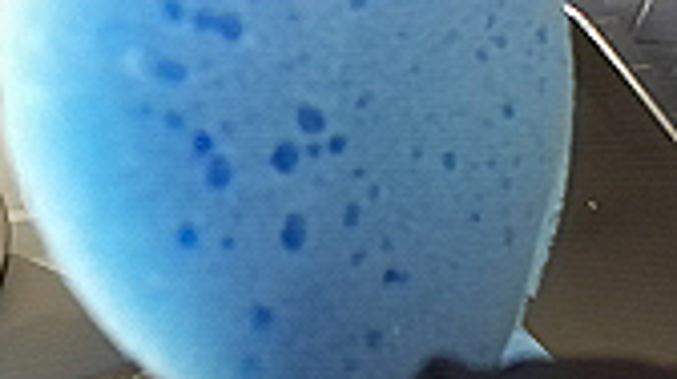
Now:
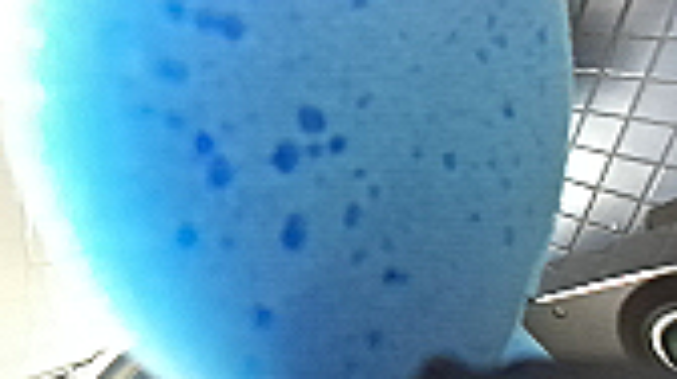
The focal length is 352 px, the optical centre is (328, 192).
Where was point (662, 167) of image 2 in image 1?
out of view
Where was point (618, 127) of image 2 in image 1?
out of view
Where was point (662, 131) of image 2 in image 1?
out of view
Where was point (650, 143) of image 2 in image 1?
out of view
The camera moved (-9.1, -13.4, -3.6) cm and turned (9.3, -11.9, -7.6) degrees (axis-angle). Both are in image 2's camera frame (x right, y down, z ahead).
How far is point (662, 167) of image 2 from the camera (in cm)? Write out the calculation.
In image 1: out of view, so can't triangulate
Depth ~ 45.0 cm
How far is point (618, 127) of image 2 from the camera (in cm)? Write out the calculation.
In image 1: out of view, so can't triangulate
Depth ~ 47.8 cm
